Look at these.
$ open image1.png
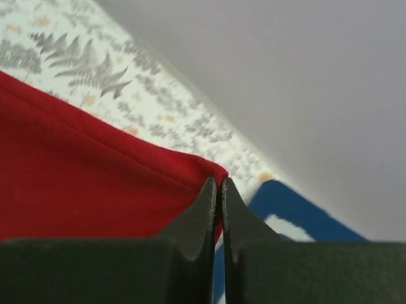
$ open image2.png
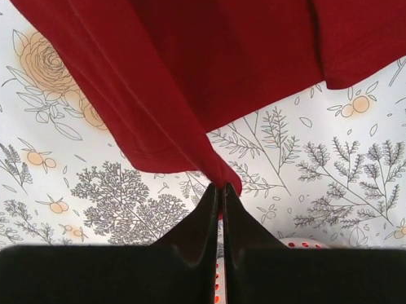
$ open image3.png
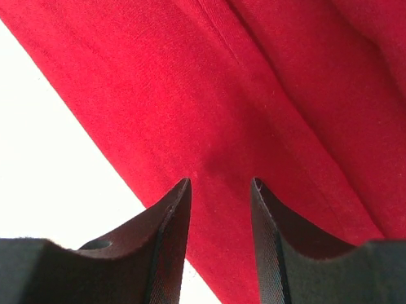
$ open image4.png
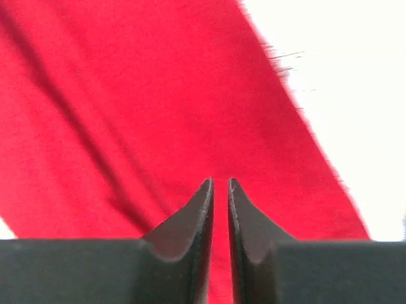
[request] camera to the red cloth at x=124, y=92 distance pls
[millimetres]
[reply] 214 mm
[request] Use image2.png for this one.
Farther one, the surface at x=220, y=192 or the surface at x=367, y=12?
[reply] The surface at x=367, y=12
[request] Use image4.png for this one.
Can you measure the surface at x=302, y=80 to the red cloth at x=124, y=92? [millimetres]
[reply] 115 mm
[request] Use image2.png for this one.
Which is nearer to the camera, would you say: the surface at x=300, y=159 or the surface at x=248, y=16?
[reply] The surface at x=248, y=16
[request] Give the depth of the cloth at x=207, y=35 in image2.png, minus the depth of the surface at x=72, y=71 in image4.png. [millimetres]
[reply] -28 mm
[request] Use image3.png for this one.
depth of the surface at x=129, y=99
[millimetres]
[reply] 171 mm
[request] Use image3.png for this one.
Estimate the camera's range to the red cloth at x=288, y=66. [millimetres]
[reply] 126 mm
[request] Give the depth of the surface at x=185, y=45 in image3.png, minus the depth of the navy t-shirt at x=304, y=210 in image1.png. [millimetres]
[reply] -313 mm
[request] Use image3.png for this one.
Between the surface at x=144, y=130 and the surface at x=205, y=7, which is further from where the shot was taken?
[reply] The surface at x=144, y=130
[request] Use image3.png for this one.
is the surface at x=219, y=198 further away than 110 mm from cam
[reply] Yes
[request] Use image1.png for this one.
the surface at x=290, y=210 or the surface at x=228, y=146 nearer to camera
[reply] The surface at x=290, y=210
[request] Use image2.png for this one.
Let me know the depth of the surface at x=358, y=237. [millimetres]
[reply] 279 mm
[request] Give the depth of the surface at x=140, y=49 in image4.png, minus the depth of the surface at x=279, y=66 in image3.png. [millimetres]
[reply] 74 mm
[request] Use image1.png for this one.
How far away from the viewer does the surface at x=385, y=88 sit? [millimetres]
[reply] 407 mm
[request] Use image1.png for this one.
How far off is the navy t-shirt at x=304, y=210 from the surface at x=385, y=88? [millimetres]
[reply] 200 mm
